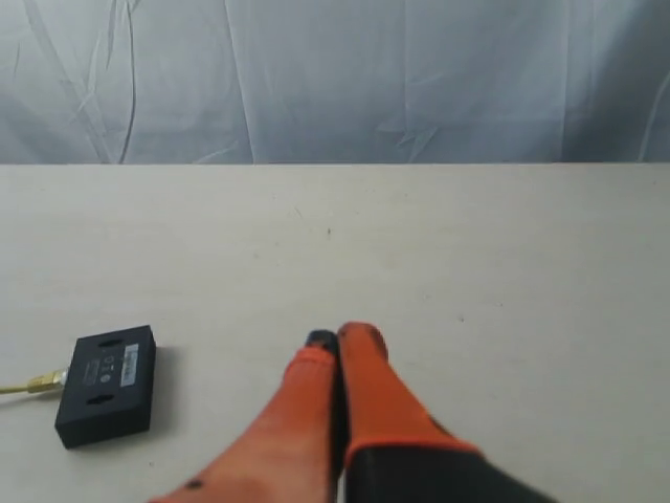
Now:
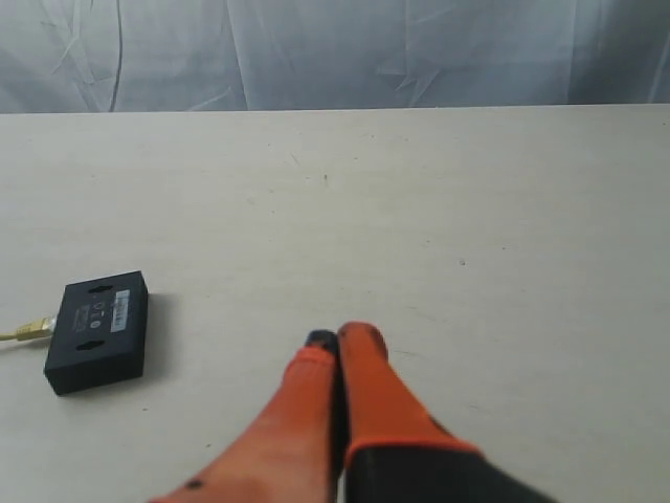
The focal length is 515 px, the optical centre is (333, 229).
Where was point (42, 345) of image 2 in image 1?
[52, 397]
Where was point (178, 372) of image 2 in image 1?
[184, 427]
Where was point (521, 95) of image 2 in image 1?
[516, 152]
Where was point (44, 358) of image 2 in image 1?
[55, 412]
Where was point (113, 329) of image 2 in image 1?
[122, 384]
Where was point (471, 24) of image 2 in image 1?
[467, 86]
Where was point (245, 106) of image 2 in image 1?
[251, 159]
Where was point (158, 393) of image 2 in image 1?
[164, 448]
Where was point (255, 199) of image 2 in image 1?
[261, 252]
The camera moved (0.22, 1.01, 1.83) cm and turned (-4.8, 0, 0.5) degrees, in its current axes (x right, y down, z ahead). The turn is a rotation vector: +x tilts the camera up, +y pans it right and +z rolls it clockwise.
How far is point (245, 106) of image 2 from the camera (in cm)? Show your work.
Match in image 1: (251, 159)
Lens distortion: small
With the camera's turn undone = (251, 159) rotated by (4.8, 0, -0.5) degrees = (249, 115)
Shift in y = 115 − 106 = 9 px, too small to triangulate
Depth ≈ 83.4 cm
